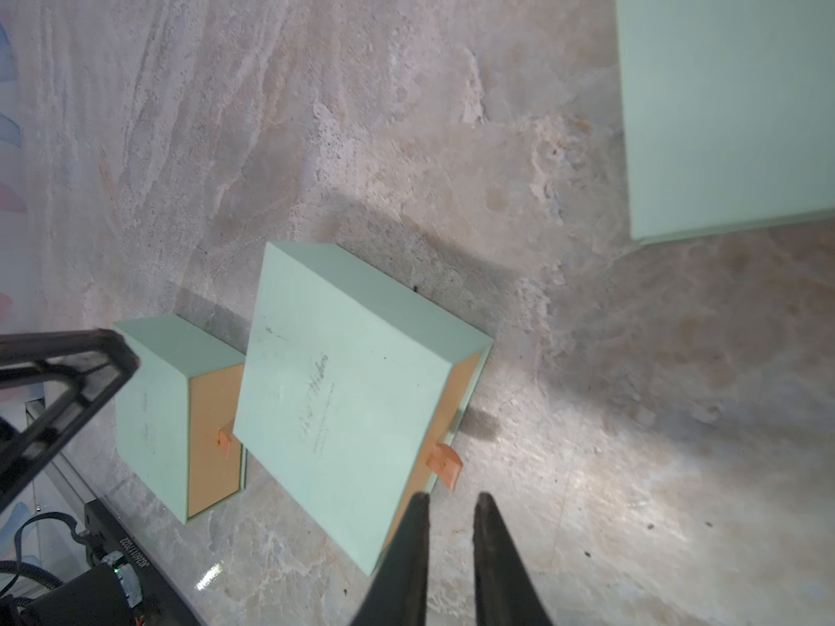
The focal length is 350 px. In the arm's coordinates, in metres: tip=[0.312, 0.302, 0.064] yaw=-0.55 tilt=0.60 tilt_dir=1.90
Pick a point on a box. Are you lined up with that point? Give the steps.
Box: at (176, 402)
Where the gripper would land, going straight down: (516, 440)
Gap right in the picture ≈ -0.181 m
Gap up in the picture ≈ -0.005 m, after correcting for the viewing angle (in raw pixels, the point is above the landing spot)
Picture right, in the arm's axes = (cos(yaw), sin(yaw)) = (cos(-0.55), sin(-0.55)) = (0.853, -0.523)
Picture up, in the arm's axes = (-sin(yaw), cos(yaw)) = (0.523, 0.853)
Move = gap right × picture right + gap up × picture up = -0.181 × (0.853, -0.523) + (-0.005) × (0.523, 0.853) = (-0.157, 0.090) m
Target = tip + move = (0.312, 0.302) + (-0.157, 0.090) = (0.155, 0.392) m
Length of the move = √((-0.157)² + 0.090²) = 0.181 m
Lined up (within 0.02 m)? 0.181 ≥ 0.02, so no
